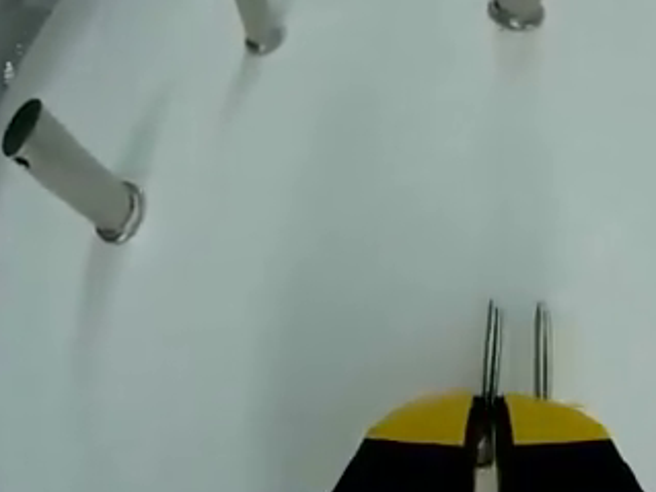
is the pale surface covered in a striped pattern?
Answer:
no, it's plain
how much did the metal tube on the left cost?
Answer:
can't tell from the photo
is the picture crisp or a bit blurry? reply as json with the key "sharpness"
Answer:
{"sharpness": "a bit blurry"}
How far into the scene is the point at (494, 348), counting from the camera?
Answer:
122 millimetres
How far into the scene is the surface at (646, 420), counting from the camera?
Answer:
103 millimetres
